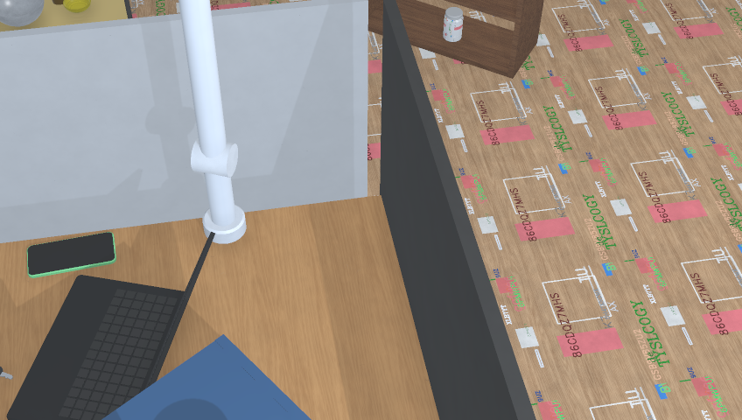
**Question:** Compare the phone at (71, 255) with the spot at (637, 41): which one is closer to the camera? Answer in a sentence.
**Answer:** It's the phone at (71, 255).

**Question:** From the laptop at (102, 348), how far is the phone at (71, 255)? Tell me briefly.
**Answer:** Around 0.23 metres, point to point.

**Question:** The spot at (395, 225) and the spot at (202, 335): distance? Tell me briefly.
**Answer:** About 0.39 metres.

